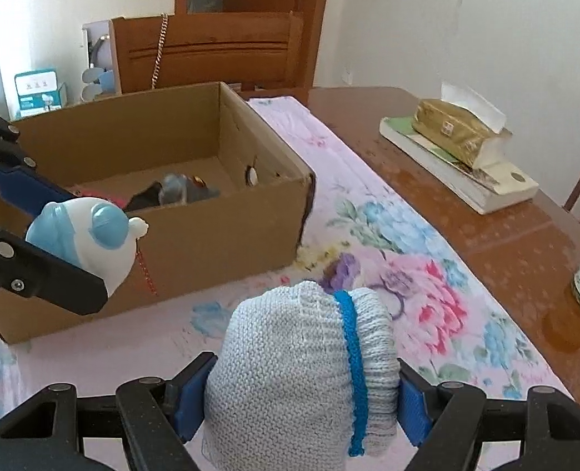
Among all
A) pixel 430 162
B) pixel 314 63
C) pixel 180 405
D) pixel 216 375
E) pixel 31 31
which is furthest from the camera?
pixel 314 63

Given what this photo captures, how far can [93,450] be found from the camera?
0.238m

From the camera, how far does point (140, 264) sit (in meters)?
0.308

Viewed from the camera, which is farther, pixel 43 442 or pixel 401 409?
pixel 401 409

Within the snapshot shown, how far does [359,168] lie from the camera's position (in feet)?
1.827

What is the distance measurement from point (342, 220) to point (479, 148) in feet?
0.815

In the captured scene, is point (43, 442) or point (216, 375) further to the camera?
point (216, 375)

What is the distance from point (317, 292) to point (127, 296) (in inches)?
9.38

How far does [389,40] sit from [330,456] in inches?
77.28

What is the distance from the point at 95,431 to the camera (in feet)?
0.270

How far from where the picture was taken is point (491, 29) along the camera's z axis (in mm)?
1247

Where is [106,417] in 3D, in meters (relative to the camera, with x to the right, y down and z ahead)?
(-0.043, 0.042, 0.083)

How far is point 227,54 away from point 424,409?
2.675ft

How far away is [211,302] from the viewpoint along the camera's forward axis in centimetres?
36.0

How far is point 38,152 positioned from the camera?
0.404 metres

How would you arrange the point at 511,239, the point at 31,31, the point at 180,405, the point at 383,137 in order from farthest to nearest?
the point at 31,31
the point at 383,137
the point at 511,239
the point at 180,405

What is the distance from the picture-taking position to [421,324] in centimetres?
36.7

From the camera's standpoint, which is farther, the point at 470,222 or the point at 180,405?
the point at 470,222

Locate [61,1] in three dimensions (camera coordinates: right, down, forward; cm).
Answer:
(-100.1, -104.7, 140.1)

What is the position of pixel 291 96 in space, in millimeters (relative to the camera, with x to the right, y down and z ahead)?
(1, -255, 733)

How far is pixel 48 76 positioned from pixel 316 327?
68.87 inches

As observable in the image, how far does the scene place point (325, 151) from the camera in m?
0.577

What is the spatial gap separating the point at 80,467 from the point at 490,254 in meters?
0.495
